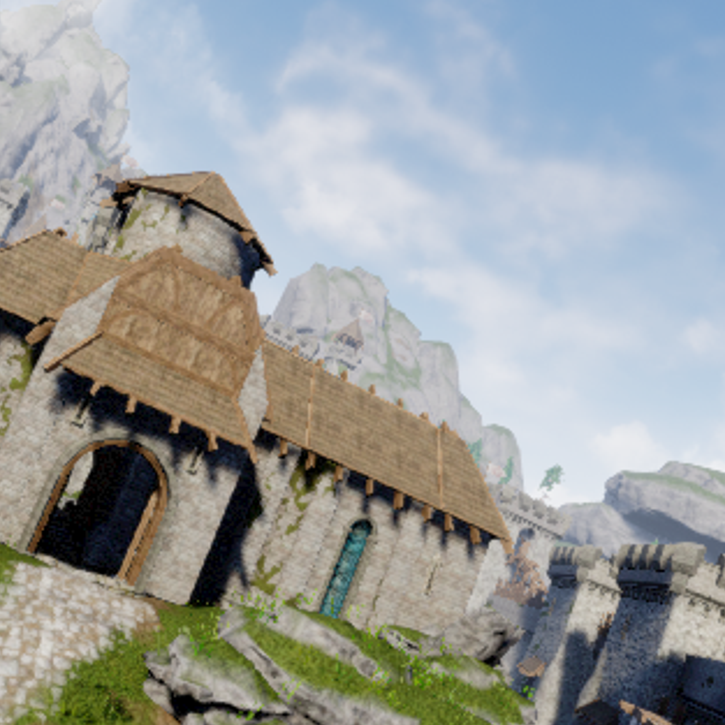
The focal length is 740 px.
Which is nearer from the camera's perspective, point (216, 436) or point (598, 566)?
point (216, 436)

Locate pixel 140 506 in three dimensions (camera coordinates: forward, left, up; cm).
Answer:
(2764, 876, -564)

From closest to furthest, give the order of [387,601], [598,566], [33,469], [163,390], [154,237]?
1. [33,469]
2. [163,390]
3. [154,237]
4. [387,601]
5. [598,566]

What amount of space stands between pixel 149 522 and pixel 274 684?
6973 millimetres

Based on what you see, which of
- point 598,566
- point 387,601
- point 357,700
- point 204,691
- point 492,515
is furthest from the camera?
point 598,566

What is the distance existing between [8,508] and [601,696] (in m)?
51.2

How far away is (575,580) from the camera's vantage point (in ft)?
235

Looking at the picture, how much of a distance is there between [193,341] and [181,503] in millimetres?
4628

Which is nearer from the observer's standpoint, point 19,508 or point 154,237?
point 19,508

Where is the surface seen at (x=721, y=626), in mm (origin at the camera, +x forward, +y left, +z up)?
(51088, -22871, -17420)

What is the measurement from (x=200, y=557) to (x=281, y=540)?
4919mm

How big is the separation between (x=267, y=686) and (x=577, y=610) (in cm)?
6080

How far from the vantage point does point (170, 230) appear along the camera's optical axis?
24.0m

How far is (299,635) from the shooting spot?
1694 cm

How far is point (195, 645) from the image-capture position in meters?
14.8

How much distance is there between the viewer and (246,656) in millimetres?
16018

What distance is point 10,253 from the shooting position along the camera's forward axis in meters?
21.6

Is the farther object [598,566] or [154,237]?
[598,566]

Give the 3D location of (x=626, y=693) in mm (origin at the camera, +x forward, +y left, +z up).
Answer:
(52523, -17670, -22905)

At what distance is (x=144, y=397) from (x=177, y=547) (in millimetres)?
4443

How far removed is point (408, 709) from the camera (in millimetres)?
16827

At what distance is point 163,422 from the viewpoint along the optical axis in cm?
2014

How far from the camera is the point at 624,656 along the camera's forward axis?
5537 centimetres
